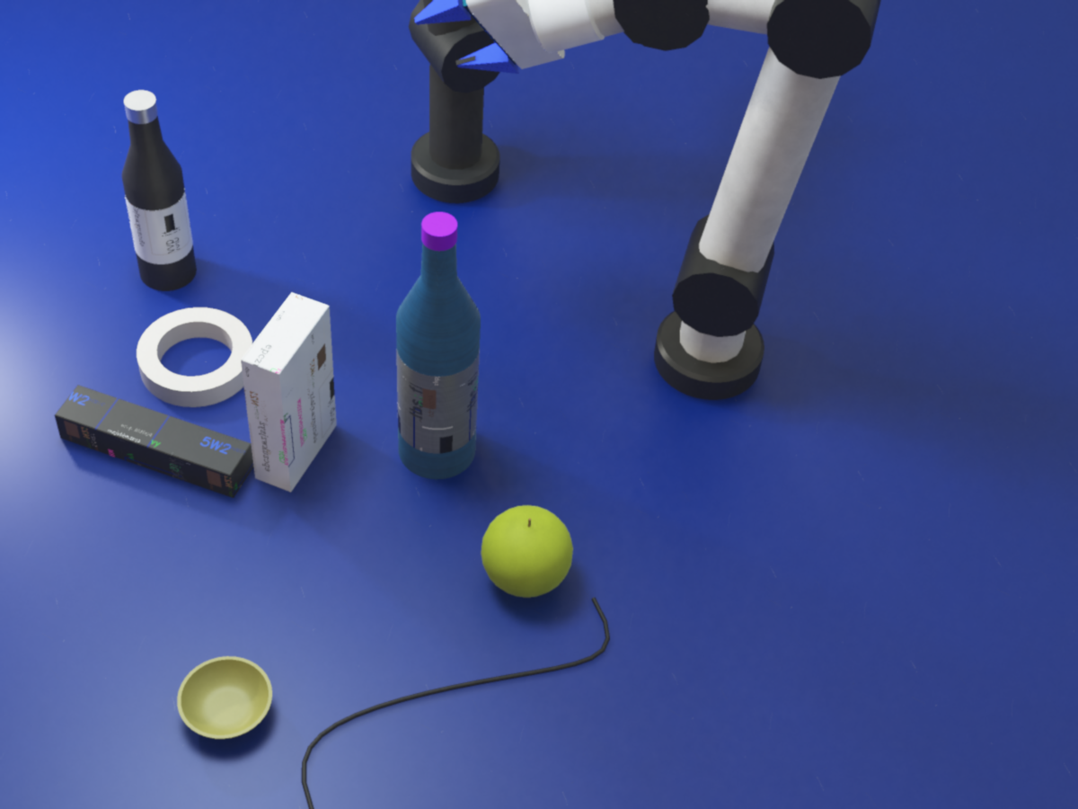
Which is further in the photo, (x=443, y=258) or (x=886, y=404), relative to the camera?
(x=886, y=404)

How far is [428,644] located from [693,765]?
0.257m

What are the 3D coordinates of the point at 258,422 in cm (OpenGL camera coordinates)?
(-25.8, -1.6, -148.4)

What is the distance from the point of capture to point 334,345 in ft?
5.493

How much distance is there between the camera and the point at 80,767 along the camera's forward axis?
1.348 metres

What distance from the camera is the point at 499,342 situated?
1.690m

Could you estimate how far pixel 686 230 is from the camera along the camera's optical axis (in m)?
1.818

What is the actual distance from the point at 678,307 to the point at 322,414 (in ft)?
1.186

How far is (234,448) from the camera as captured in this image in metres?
1.533

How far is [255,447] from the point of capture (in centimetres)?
151.6

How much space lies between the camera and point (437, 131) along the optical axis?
1.779 m

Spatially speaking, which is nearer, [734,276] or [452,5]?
[452,5]

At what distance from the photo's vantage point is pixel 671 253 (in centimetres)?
179.3

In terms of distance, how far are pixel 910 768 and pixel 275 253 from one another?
33.74 inches

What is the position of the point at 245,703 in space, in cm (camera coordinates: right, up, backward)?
(-25.3, -25.8, -139.1)

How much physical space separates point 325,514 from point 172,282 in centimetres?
34.4

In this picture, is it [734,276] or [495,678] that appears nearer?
[495,678]
